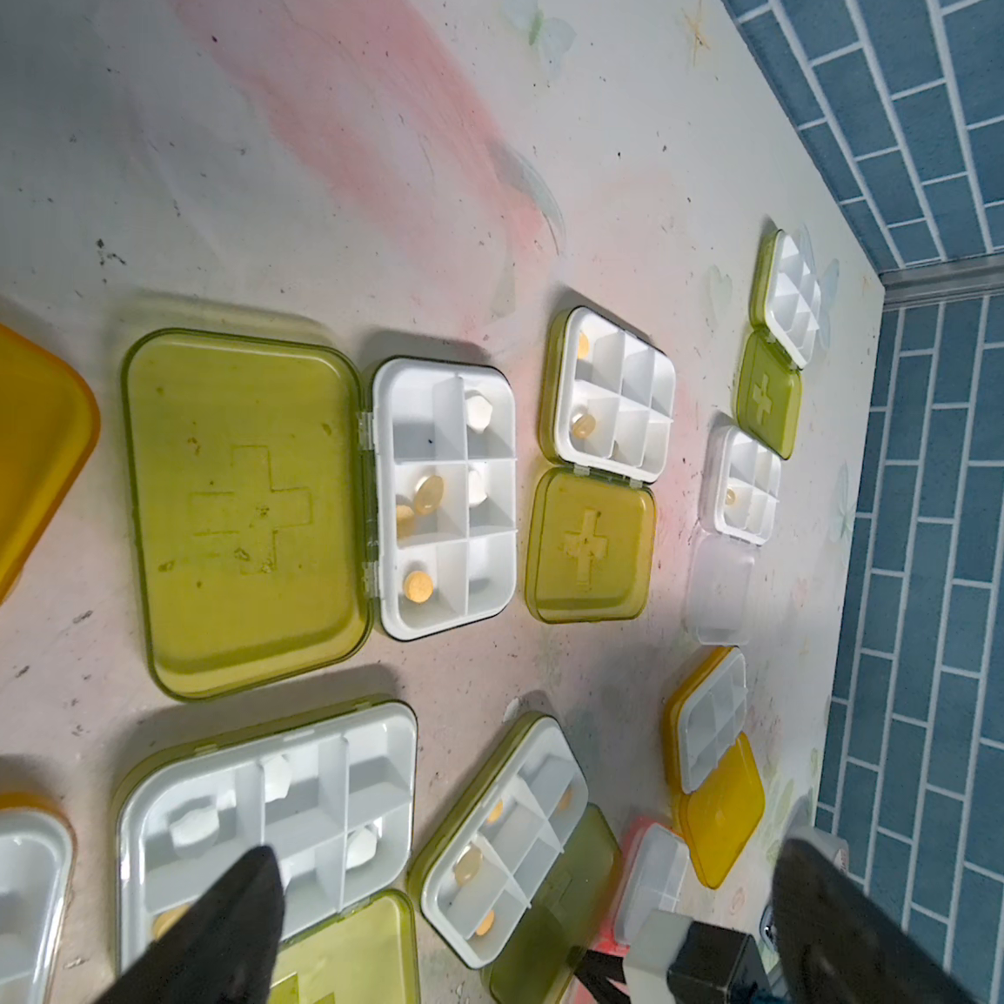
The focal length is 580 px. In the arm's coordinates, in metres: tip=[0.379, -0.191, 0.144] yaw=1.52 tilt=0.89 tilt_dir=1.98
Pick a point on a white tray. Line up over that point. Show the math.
White tray: at (317, 784)
Going straight down, the gripper lands at: (223, 661)
Offset right in the picture ~ 0.025 m
Offset up in the picture ~ -0.046 m
Picture right, in the arm's axes = (cos(yaw), sin(yaw)) = (cos(1.52), sin(1.52)) = (0.051, 0.999)
Picture up, in the arm's axes = (-sin(yaw), cos(yaw)) = (-0.999, 0.051)
Move = offset right * picture right + offset up * picture up = 0.025 * (0.051, 0.999) + (-0.046) * (-0.999, 0.051) = (0.047, 0.023) m
Goal = tip + move = (0.379, -0.191) + (0.047, 0.023) = (0.426, -0.168) m
Length of the move = sqrt(0.047**2 + 0.023**2) = 0.052 m
Already lined up (within 0.02 m)? 0.052 >= 0.02, so no
